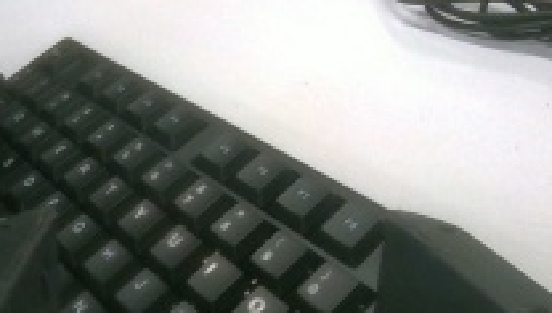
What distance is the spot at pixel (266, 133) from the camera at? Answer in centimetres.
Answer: 25.2 cm.
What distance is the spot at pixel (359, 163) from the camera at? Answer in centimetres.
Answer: 23.5 cm.
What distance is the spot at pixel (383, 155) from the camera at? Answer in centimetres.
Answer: 23.6 cm.
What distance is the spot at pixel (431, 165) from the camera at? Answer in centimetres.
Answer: 23.0 cm.
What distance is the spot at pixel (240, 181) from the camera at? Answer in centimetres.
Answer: 20.3 cm.
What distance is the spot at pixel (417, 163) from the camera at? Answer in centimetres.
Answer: 23.2 cm.
